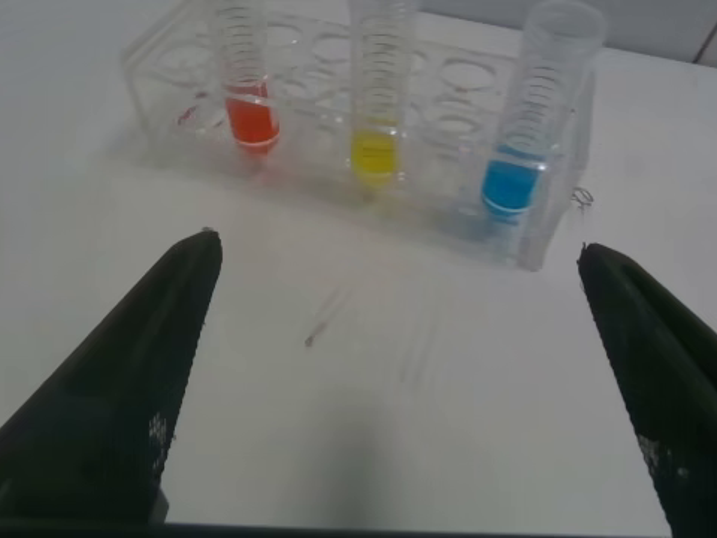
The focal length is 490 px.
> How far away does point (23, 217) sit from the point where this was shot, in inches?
11 in
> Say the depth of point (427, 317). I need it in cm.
25 cm
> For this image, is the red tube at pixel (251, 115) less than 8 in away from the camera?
No
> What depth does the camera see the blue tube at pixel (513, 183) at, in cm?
24 cm
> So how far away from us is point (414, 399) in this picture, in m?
0.22 m
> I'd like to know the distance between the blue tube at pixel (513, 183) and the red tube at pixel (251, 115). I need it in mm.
145 mm
